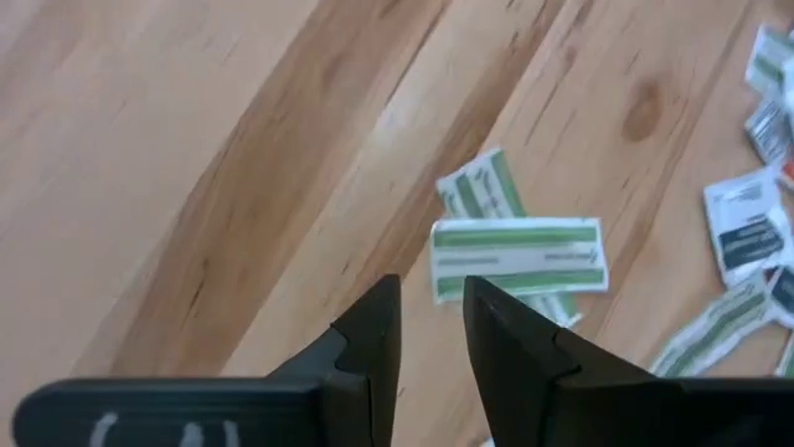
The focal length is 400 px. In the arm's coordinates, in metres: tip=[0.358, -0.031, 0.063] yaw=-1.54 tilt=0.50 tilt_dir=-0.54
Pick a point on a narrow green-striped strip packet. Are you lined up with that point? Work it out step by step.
Narrow green-striped strip packet: at (740, 312)
Going straight down, the gripper lands at: (385, 283)
Gap right in the picture ≈ 0.193 m
Gap up in the picture ≈ -0.021 m
Picture right, in the arm's axes = (cos(yaw), sin(yaw)) = (cos(-1.54), sin(-1.54)) = (0.031, -1.000)
Picture up, in the arm's axes = (-sin(yaw), cos(yaw)) = (1.000, 0.031)
Move = gap right × picture right + gap up × picture up = 0.193 × (0.031, -1.000) + (-0.021) × (1.000, 0.031) = (-0.015, -0.194) m
Target = tip + move = (0.358, -0.031) + (-0.015, -0.194) = (0.343, -0.225) m
Length of the move = √((-0.015)² + (-0.194)²) = 0.195 m
Lined up (within 0.02 m)? 0.195 ≥ 0.02, so no
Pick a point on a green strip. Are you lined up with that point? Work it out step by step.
Green strip: at (498, 160)
Going straight down, the gripper lands at: (385, 283)
Gap right in the picture ≈ 0.050 m
Gap up in the picture ≈ 0.052 m
Picture right, in the arm's axes = (cos(yaw), sin(yaw)) = (cos(-1.54), sin(-1.54)) = (0.031, -1.000)
Picture up, in the arm's axes = (-sin(yaw), cos(yaw)) = (1.000, 0.031)
Move = gap right × picture right + gap up × picture up = 0.050 × (0.031, -1.000) + 0.052 × (1.000, 0.031) = (0.054, -0.048) m
Target = tip + move = (0.358, -0.031) + (0.054, -0.048) = (0.412, -0.079) m
Length of the move = √(0.054² + (-0.048)²) = 0.072 m
Lined up (within 0.02 m)? 0.072 ≥ 0.02, so no
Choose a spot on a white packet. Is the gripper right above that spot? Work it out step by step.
White packet: at (746, 212)
Going straight down, the gripper lands at: (385, 283)
Gap right in the picture ≈ 0.195 m
Gap up in the picture ≈ 0.032 m
Picture right, in the arm's axes = (cos(yaw), sin(yaw)) = (cos(-1.54), sin(-1.54)) = (0.031, -1.000)
Picture up, in the arm's axes = (-sin(yaw), cos(yaw)) = (1.000, 0.031)
Move = gap right × picture right + gap up × picture up = 0.195 × (0.031, -1.000) + 0.032 × (1.000, 0.031) = (0.038, -0.194) m
Target = tip + move = (0.358, -0.031) + (0.038, -0.194) = (0.396, -0.225) m
Length of the move = √(0.038² + (-0.194)²) = 0.198 m
Lined up (within 0.02 m)? 0.198 ≥ 0.02, so no
